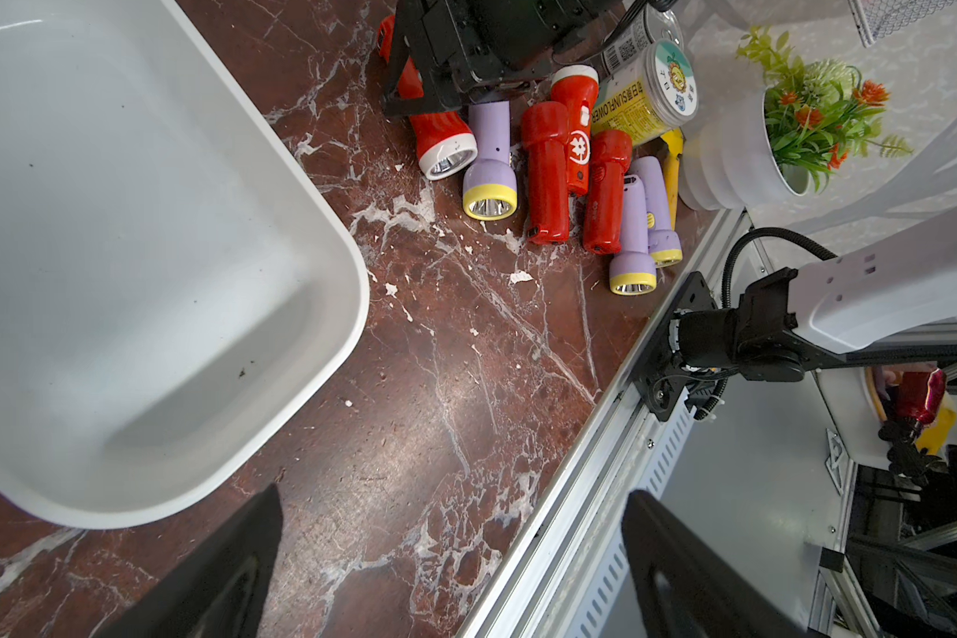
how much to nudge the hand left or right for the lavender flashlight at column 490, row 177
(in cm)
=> 3.2 centimeters right
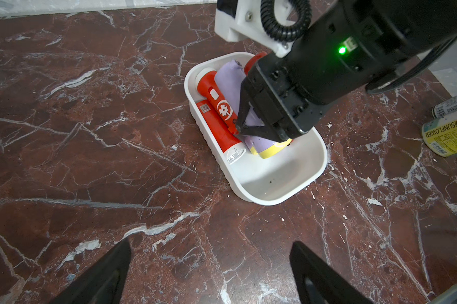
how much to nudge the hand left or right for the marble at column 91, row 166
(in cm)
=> 19.1 centimeters left
